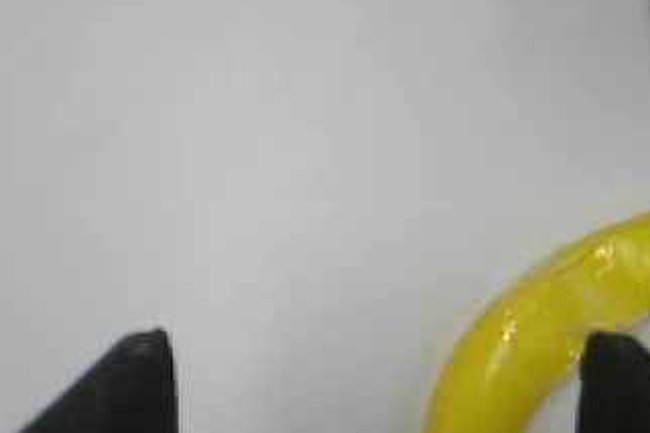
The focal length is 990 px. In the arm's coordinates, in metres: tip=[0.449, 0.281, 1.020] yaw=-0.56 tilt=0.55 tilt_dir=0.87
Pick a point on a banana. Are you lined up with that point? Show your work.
Banana: pixel (606, 281)
Going straight down, the gripper lands at: (304, 356)
Error right in the picture ≈ 0.109 m
Error up in the picture ≈ 0.029 m
Picture right, in the arm's axes = (cos(yaw), sin(yaw)) = (cos(-0.56), sin(-0.56)) = (0.847, -0.531)
Picture up, in the arm's axes = (-sin(yaw), cos(yaw)) = (0.531, 0.847)
Move = error right · picture right + error up · picture up = 0.109 · (0.847, -0.531) + 0.029 · (0.531, 0.847) = (0.108, -0.033) m
New position = tip + move = (0.449, 0.281) + (0.108, -0.033) = (0.557, 0.248) m
Distance to move = √(0.108² + (-0.033)²) = 0.113 m
Lined up (within 0.02 m)? 0.113 ≥ 0.02, so no
